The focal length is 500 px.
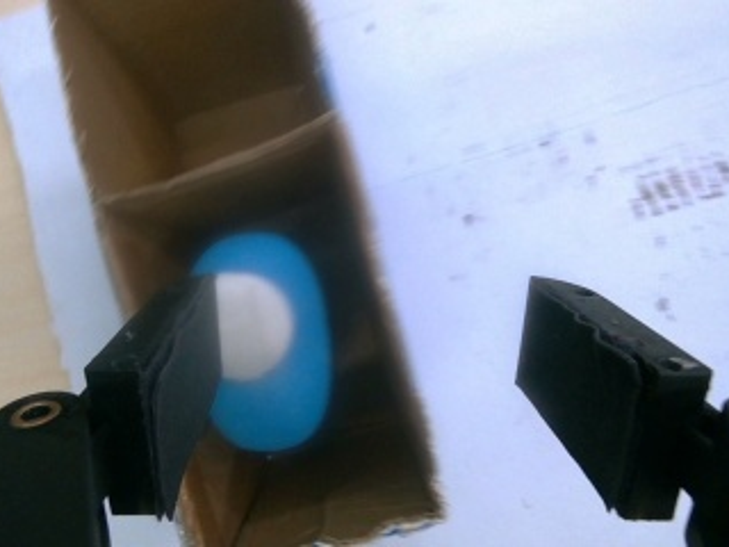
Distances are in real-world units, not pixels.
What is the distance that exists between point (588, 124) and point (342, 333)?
22.7cm

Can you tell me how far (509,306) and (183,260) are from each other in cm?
21.9

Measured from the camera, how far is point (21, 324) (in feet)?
1.149

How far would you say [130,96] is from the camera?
0.256 m

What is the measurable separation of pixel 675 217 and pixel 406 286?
192 mm

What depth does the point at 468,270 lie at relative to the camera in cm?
35.0

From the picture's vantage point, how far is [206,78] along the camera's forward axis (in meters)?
0.307

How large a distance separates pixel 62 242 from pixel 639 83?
43.1cm

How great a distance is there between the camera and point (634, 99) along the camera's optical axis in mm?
364

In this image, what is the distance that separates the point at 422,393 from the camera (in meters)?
0.343

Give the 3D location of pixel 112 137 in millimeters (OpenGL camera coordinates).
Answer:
(-112, 60, -210)

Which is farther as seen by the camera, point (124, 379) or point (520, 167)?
point (520, 167)

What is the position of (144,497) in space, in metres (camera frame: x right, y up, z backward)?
(-0.032, -0.033, -0.070)

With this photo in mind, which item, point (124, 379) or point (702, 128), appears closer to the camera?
point (124, 379)

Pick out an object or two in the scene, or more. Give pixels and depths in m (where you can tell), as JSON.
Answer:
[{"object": "carton", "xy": [181, 137], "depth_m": 0.343}, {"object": "blurred bottle", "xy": [279, 343]}]

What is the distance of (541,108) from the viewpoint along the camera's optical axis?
1.182ft

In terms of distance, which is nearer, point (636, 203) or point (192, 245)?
point (192, 245)

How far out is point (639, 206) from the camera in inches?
14.14
